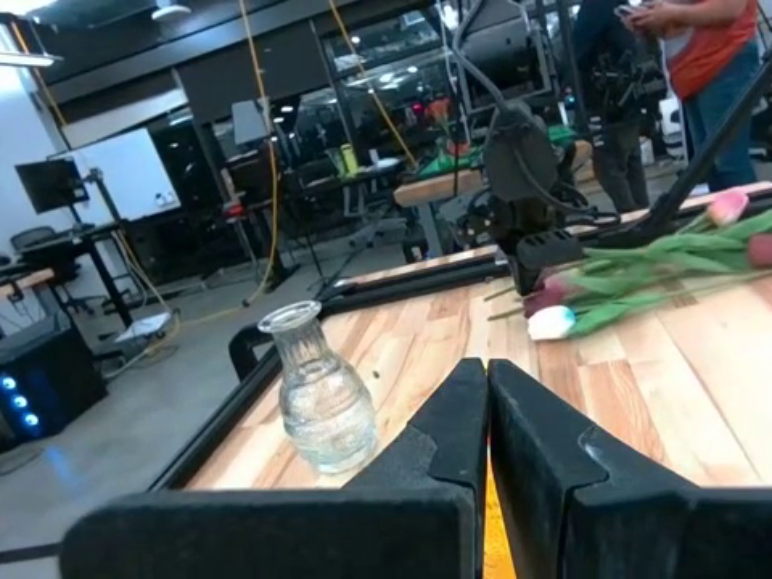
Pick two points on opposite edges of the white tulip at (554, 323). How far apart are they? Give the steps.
Physical span ≈ 4.6 cm
Opposite edges: (528, 323), (574, 323)
Span in the image = 574 − 528 = 46 px
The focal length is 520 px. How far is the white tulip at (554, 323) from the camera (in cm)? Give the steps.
Distance from the camera = focal length × physical span ÷ span in the image = 520 × 4.6 ÷ 46 = 52.0 cm
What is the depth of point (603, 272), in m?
0.619
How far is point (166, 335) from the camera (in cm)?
429.1
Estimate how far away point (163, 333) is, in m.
4.328
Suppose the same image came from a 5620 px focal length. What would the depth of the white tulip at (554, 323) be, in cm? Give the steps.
Distance from the camera = focal length × physical span ÷ span in the image = 5620 × 4.6 ÷ 46 = 562.0 cm
